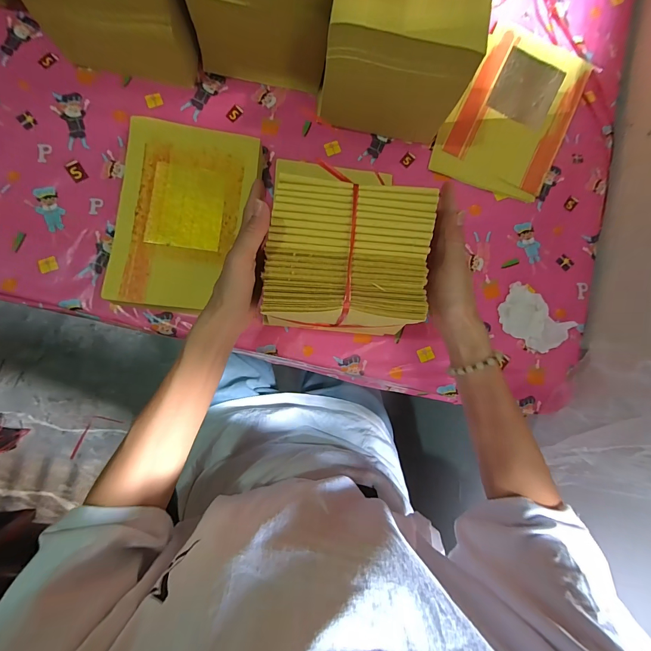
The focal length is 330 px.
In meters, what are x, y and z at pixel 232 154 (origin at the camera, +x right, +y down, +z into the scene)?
(-0.118, -0.218, 0.426)

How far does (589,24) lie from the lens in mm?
521

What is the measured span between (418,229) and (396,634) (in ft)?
1.04

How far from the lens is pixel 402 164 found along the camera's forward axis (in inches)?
18.67

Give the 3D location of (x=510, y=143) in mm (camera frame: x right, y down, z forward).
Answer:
(269, -266, 488)

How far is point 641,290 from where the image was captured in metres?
0.42

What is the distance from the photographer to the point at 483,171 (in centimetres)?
48.1

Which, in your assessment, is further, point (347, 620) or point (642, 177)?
point (642, 177)

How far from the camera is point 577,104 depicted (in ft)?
1.64

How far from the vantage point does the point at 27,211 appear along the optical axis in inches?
16.35

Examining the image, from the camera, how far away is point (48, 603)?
0.716 feet

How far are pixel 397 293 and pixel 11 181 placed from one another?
49.5 cm

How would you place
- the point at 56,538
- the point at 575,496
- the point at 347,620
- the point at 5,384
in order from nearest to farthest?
the point at 347,620, the point at 56,538, the point at 575,496, the point at 5,384

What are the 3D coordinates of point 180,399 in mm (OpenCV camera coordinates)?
(-135, 69, 313)

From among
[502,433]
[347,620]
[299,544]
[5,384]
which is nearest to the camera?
[347,620]

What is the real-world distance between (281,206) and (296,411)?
0.36 metres

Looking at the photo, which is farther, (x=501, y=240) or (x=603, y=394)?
(x=501, y=240)

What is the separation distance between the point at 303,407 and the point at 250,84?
49.5 centimetres

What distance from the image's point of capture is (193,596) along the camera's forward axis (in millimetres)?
213

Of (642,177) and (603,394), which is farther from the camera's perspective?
(642,177)

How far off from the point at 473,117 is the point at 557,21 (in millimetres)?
213

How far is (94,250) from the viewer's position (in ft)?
1.39

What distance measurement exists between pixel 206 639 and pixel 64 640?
0.10 metres
